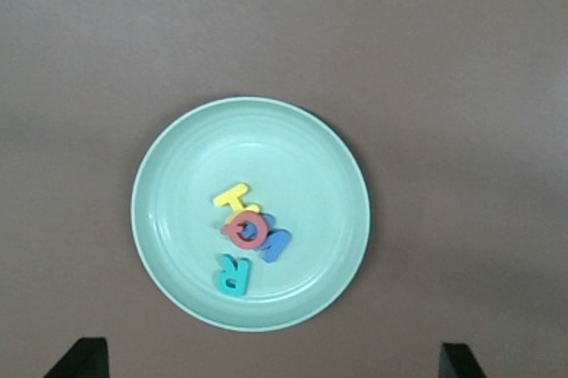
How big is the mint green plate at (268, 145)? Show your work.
Real span ≈ 19.8 cm
Edge pixels: (132, 214), (368, 214)
Span in the image = 368 − 132 = 236 px
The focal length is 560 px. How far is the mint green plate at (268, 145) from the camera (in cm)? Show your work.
Distance = focal length × real span / span in the image = 560 × 19.8 / 236 = 47.0 cm
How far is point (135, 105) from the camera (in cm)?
48.6
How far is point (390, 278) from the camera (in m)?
0.498
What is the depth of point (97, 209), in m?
0.498
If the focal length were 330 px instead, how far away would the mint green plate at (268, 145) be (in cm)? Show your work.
Distance = focal length × real span / span in the image = 330 × 19.8 / 236 = 27.7 cm
